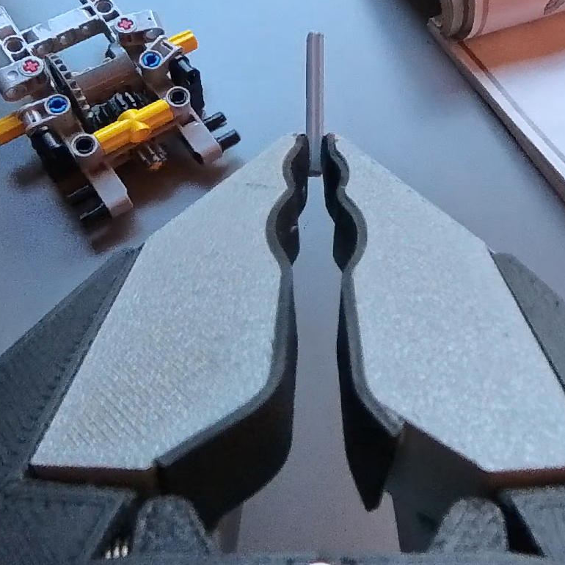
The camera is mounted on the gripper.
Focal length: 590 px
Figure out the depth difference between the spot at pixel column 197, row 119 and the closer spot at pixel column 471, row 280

Looks like 10.0 centimeters.

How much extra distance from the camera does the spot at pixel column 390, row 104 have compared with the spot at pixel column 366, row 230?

10.9 centimeters more distance.

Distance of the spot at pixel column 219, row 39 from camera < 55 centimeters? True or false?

true

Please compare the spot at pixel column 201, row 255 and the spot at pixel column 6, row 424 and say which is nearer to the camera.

The spot at pixel column 6, row 424, I think.

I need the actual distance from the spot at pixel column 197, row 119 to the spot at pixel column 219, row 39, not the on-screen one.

Somewhere around 5.1 centimeters.

